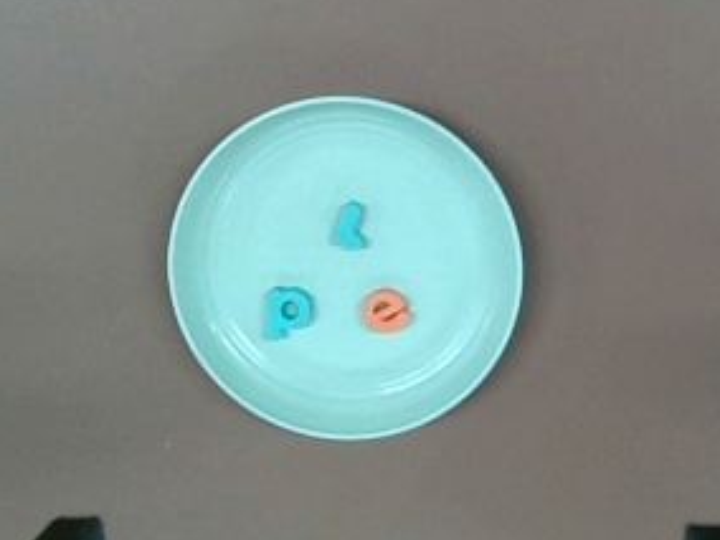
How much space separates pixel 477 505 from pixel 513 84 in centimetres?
25.8

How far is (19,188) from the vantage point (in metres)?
0.593

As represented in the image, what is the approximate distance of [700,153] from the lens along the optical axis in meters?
0.537

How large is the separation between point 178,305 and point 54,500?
0.166m

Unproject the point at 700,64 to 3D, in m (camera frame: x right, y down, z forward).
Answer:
(0.190, -0.114, 0.524)

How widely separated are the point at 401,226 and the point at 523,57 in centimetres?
11.9

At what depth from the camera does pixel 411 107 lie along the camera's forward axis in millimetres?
552

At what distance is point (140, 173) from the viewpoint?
1.909 feet

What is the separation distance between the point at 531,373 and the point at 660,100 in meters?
0.178

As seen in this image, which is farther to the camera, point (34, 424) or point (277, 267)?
point (34, 424)

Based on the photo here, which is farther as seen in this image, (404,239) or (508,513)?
(508,513)

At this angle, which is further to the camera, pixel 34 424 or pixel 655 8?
pixel 34 424

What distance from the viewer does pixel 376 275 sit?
57.5cm

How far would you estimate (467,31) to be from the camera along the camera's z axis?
536 millimetres

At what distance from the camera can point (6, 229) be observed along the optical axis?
0.601m

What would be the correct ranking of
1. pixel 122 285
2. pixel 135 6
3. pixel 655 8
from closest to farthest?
1. pixel 655 8
2. pixel 135 6
3. pixel 122 285

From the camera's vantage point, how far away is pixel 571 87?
53.7cm

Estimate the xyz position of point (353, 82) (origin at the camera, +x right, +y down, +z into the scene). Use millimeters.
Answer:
(-3, -106, 552)

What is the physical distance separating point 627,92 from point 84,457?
39.5 cm

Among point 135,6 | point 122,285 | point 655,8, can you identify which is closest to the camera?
point 655,8

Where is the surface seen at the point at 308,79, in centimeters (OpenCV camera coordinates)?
(-2.9, -10.8, 55.5)

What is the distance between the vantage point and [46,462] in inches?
25.13

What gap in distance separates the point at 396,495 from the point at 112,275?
21.7 cm
